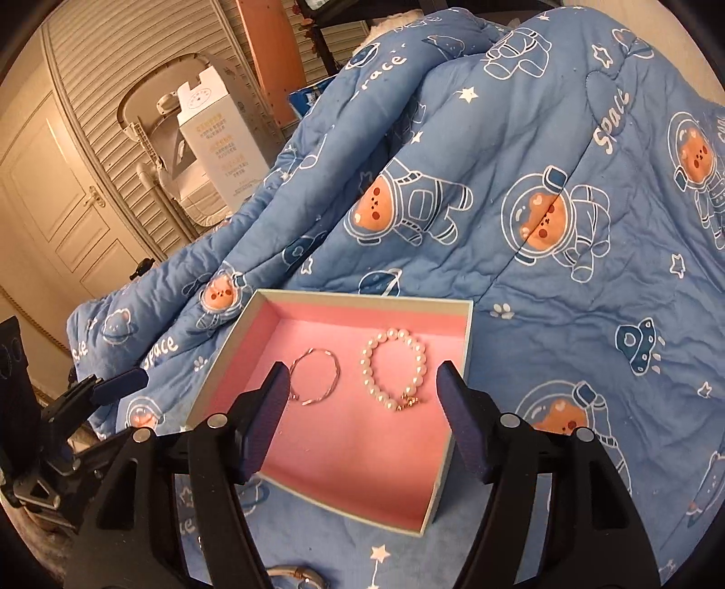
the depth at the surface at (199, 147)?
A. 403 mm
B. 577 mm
A. 403 mm

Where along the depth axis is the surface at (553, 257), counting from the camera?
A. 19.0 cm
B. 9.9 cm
A. 19.0 cm

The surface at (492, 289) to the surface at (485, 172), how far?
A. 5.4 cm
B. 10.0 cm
B. 10.0 cm

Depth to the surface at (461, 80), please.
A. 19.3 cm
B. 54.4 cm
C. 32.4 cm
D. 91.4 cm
A. 19.3 cm

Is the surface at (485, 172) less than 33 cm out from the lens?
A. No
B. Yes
B. Yes

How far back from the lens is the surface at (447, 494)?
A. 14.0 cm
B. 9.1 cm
A. 14.0 cm

